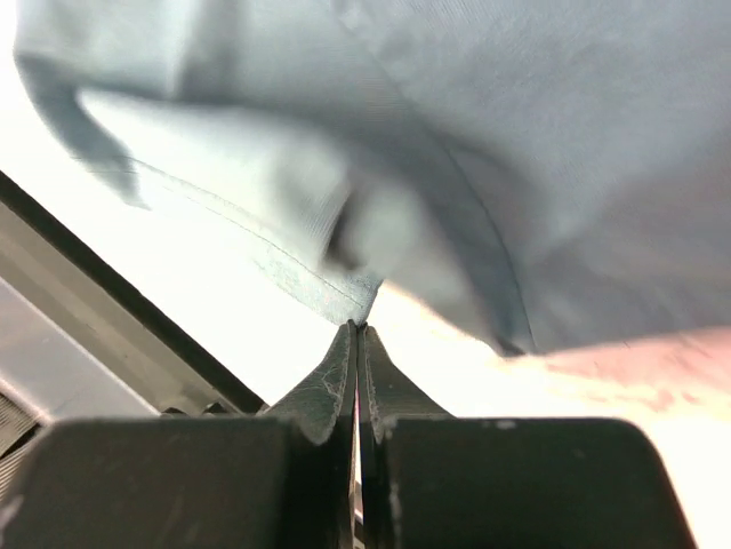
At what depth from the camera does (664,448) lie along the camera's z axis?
0.150 m

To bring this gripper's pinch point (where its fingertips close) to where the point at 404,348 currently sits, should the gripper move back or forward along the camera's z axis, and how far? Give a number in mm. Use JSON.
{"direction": "forward", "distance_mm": 34}

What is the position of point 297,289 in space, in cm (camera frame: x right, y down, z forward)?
(-2.8, 0.6, 18.8)

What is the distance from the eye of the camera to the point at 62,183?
236mm

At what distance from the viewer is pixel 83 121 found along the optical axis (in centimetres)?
18.1

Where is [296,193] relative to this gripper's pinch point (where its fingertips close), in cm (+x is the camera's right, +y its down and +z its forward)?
(-2.1, -4.8, 0.0)

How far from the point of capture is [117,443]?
0.033 metres

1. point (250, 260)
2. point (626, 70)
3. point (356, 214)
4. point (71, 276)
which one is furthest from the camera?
point (71, 276)

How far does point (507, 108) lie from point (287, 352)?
16.4 cm

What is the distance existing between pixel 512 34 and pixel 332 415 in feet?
0.290

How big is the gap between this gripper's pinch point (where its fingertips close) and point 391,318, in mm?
30

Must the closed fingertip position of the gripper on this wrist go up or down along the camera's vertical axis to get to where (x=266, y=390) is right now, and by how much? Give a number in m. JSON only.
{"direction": "down", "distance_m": 0.048}

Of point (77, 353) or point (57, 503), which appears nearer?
point (57, 503)

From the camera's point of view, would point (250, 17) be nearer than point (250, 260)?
Yes

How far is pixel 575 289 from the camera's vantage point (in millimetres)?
125

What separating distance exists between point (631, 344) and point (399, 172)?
86 mm

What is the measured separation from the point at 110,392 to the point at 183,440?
463 millimetres

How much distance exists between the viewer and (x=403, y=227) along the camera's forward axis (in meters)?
0.139

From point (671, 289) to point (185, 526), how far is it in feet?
0.410

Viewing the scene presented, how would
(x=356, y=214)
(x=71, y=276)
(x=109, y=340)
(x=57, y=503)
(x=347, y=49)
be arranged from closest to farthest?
(x=57, y=503)
(x=347, y=49)
(x=356, y=214)
(x=71, y=276)
(x=109, y=340)

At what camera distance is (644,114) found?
0.310ft

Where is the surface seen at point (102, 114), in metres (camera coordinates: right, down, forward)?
(-0.103, -0.063, 0.175)

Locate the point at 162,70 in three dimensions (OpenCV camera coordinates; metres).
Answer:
(-0.068, -0.069, 0.150)

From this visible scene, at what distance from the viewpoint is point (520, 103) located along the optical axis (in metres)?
0.105

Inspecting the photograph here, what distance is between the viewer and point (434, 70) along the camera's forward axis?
0.361 ft

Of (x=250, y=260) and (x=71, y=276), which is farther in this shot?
(x=71, y=276)
